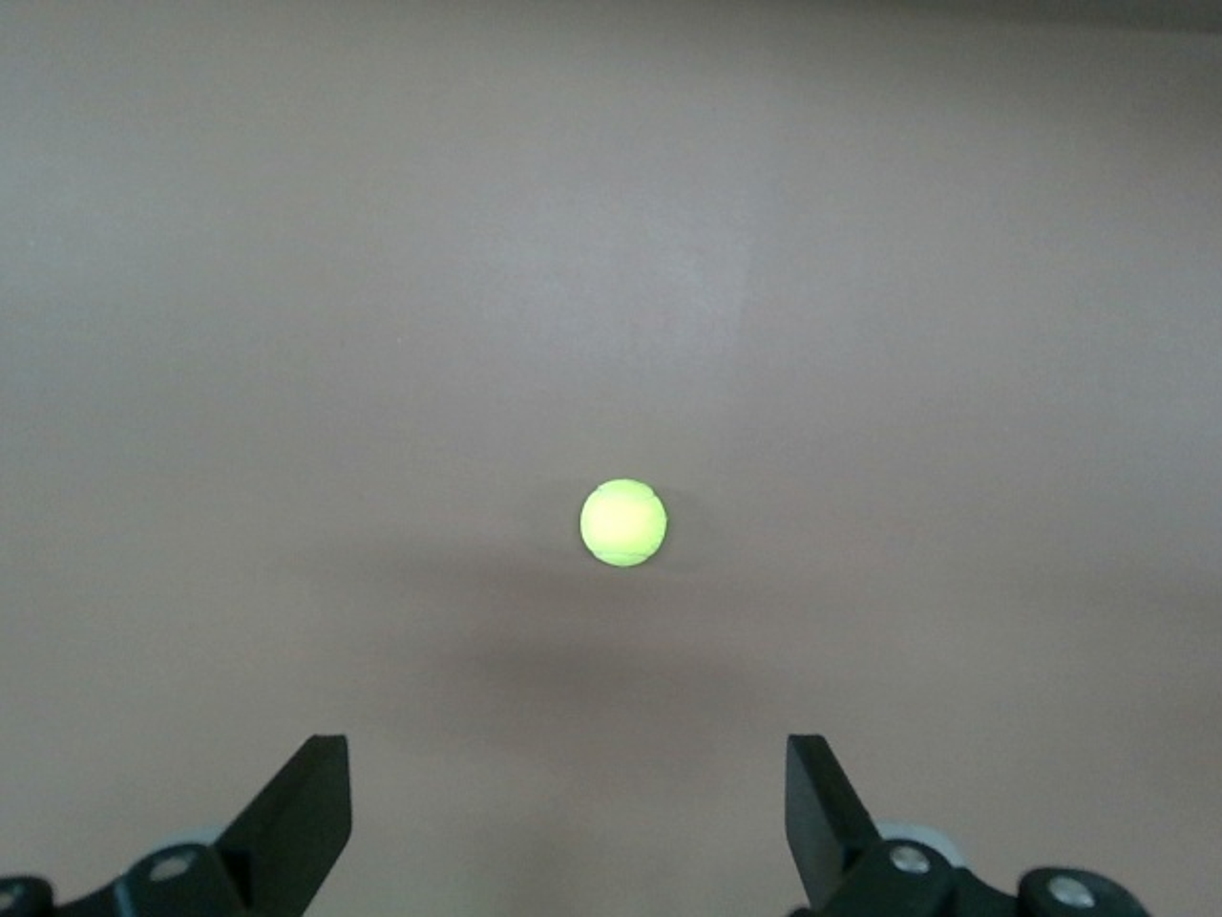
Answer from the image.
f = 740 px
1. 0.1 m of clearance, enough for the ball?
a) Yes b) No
a) Yes
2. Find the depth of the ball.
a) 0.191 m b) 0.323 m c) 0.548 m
c) 0.548 m
